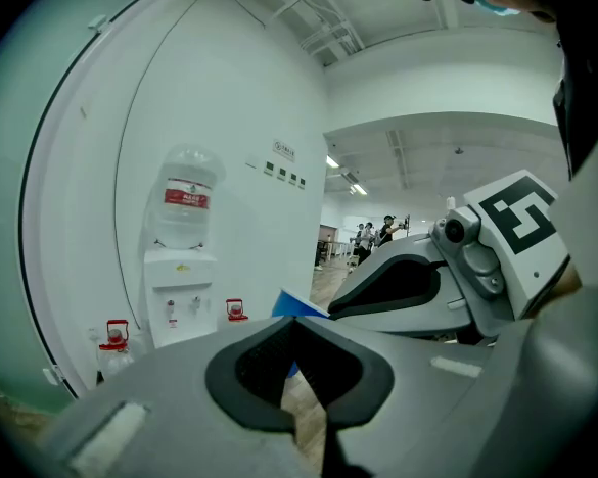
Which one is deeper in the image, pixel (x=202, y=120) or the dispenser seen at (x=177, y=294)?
Pixel (x=202, y=120)
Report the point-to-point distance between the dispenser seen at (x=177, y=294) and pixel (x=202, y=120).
0.916 meters
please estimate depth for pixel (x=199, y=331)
0.577 meters
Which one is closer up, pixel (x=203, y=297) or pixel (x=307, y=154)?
Pixel (x=203, y=297)
